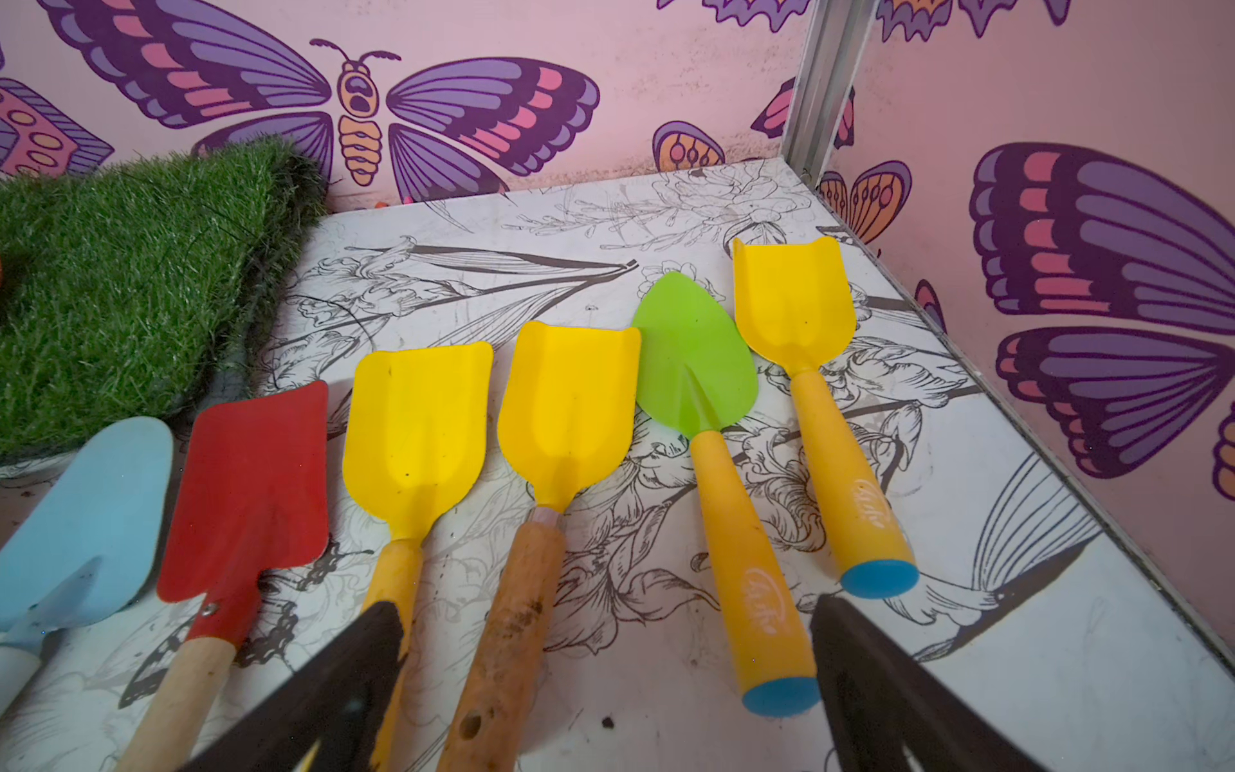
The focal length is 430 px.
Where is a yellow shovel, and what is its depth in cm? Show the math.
Location: (413, 454)
Edge pixels: (347, 488), (457, 503)
Size in the image = sqrt((457 - 347)^2 + (503 - 488)^2) = 111 px
Physical size: about 5.2 cm
Distance from the camera = focal length * physical size / size in the image = 430 * 5.2 / 111 = 20.1 cm
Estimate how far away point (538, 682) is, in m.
0.161
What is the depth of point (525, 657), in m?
0.144
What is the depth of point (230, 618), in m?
0.164
